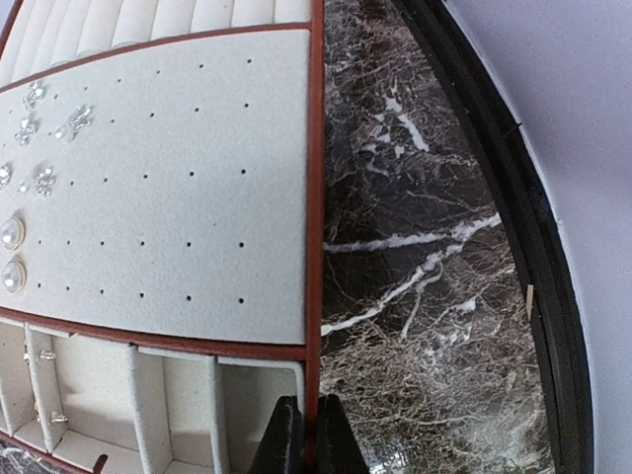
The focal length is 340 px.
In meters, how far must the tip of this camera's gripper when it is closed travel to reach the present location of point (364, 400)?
0.09

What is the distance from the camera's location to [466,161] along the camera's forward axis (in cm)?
17.8

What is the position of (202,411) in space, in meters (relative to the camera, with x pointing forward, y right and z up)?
(0.100, -0.035, -0.058)

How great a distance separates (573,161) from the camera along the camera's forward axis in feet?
0.55

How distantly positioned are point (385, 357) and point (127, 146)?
154mm

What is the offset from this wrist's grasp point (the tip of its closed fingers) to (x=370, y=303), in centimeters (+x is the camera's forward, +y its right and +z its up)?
(7.9, 3.3, 1.7)

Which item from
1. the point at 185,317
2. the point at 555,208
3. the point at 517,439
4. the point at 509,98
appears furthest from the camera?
the point at 509,98

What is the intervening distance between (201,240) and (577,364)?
228 mm

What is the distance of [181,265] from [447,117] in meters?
0.17

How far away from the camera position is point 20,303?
0.277 feet

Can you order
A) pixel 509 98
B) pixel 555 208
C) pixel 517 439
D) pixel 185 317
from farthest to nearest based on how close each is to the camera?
pixel 509 98 > pixel 555 208 > pixel 517 439 > pixel 185 317

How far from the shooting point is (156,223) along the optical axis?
0.09 m

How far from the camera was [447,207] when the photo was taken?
0.576 feet

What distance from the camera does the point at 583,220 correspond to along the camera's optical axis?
0.549ft

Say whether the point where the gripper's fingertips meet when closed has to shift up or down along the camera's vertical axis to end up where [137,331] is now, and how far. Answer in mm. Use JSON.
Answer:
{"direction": "up", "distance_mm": 26}

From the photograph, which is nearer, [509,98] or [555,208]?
[555,208]

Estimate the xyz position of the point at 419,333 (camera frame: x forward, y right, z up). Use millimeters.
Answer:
(169, 60, -51)

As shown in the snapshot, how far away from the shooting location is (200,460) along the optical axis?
3.93 inches

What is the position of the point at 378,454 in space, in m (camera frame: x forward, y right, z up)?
(0.161, 0.041, -0.123)

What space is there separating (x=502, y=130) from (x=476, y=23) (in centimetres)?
9.8

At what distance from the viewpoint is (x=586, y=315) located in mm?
163

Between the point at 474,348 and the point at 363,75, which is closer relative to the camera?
the point at 474,348

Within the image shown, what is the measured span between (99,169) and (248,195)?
51 mm

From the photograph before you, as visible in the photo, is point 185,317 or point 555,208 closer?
point 185,317

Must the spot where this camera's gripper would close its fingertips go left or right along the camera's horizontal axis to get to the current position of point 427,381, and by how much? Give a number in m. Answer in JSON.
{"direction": "right", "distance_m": 0.065}

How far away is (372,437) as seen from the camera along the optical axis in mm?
163

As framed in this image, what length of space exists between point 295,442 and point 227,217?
59 mm
